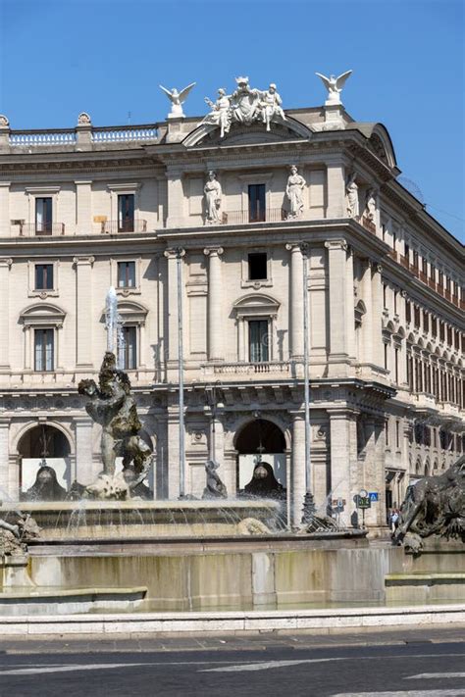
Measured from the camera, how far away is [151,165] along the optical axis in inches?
3123

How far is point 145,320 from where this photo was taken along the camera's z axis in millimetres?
79312

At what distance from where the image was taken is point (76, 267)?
7988 cm

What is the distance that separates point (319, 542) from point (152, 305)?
165ft

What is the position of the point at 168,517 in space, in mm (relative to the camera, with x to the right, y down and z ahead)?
(-1312, 3445, 32031)

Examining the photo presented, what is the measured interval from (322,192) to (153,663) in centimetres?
5804

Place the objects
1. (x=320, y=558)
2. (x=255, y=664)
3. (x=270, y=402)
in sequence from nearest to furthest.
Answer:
(x=255, y=664) → (x=320, y=558) → (x=270, y=402)

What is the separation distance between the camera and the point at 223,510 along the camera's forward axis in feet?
109

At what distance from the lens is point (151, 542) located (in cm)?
2841

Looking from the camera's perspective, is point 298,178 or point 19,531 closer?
point 19,531

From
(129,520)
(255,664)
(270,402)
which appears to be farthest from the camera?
(270,402)

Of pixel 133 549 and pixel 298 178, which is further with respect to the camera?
pixel 298 178

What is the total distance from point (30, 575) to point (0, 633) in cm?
330

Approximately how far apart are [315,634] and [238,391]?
2034 inches

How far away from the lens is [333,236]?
2970 inches

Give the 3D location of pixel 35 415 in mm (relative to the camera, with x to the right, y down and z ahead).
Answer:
(-9788, 3320, 78062)

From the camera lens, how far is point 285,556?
26.5 meters

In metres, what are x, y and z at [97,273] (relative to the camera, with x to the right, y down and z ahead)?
(-6.87, -3.80, 79.94)

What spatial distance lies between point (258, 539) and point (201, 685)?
11.8m

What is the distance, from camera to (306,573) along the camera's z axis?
26.6 meters

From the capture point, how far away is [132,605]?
997 inches

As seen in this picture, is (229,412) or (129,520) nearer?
(129,520)

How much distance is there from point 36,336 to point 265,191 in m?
13.9
